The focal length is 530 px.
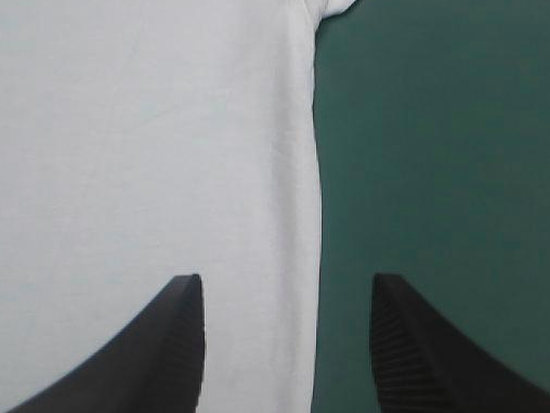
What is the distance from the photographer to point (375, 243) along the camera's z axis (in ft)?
1.057

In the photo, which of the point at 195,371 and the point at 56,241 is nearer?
the point at 195,371

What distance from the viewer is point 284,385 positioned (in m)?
0.289

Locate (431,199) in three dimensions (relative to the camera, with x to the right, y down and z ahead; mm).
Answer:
(97, -4, 334)

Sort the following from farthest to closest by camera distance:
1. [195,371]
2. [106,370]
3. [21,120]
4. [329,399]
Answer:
[21,120]
[329,399]
[195,371]
[106,370]

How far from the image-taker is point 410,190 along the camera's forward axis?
338 millimetres

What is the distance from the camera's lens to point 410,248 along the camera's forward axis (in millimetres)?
319

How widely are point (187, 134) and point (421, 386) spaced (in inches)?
12.06

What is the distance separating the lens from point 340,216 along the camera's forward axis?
0.333 metres

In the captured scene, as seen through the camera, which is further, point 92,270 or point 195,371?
point 92,270

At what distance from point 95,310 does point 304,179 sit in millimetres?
149

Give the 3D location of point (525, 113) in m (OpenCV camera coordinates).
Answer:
(0.169, -0.063, 0.359)

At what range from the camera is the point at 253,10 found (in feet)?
1.411

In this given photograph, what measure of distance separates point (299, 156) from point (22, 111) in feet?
0.683

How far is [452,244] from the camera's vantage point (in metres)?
0.318

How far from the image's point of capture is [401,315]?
9.8cm

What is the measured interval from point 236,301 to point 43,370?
0.110 metres

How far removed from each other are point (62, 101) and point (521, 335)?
33.9cm

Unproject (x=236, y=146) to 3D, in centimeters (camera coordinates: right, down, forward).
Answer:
(-2.6, -4.1, 36.5)

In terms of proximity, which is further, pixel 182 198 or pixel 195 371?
pixel 182 198

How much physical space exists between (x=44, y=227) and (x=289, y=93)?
7.38 inches

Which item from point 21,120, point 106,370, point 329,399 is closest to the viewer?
point 106,370

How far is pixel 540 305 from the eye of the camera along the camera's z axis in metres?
0.297
